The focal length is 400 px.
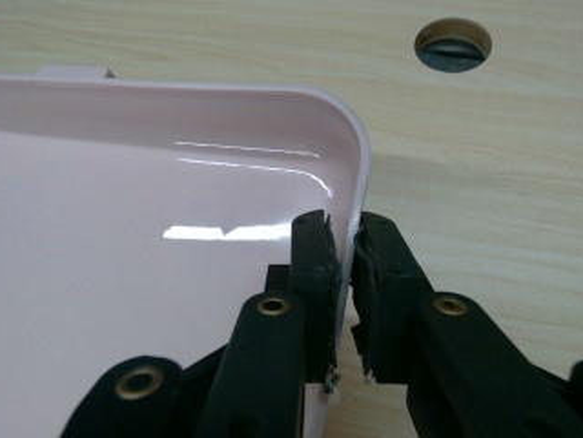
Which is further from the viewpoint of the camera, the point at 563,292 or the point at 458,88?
the point at 458,88

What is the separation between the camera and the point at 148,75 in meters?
0.306

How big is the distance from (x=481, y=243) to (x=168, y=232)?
158 mm

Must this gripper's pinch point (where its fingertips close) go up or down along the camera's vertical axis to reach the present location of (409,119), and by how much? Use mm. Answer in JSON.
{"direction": "up", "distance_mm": 69}

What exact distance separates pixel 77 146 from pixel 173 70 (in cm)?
13.1

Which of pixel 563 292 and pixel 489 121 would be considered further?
pixel 489 121

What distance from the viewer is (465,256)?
20.6 cm

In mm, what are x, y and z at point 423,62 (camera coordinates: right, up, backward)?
(89, 105, -264)

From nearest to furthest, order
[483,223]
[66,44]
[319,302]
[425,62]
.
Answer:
1. [319,302]
2. [483,223]
3. [425,62]
4. [66,44]

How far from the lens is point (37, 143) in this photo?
0.203m

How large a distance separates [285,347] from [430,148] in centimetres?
20.4

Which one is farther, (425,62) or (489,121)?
(425,62)

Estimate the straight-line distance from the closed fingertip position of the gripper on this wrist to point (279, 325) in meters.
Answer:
0.050

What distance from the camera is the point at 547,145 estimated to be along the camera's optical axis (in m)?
0.221

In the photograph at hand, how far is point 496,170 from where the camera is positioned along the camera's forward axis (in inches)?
8.71

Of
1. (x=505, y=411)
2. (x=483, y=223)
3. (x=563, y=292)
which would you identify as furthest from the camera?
(x=483, y=223)

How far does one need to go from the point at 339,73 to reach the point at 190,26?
135 millimetres

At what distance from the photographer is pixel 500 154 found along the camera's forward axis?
0.225 metres

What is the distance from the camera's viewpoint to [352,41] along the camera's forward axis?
0.924ft

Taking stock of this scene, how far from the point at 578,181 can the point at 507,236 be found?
52 millimetres

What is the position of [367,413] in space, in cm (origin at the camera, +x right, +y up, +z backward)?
(3.6, -9.2, -18.6)

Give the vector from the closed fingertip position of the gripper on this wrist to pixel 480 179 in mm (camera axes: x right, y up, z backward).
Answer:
(94, 29, -109)

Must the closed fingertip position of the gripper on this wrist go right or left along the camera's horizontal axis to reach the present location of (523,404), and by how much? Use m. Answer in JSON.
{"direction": "right", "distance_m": 0.016}

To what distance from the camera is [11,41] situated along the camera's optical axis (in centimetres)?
35.6

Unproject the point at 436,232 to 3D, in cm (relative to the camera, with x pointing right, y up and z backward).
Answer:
(7.9, -0.7, -21.4)

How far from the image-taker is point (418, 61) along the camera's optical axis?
263mm
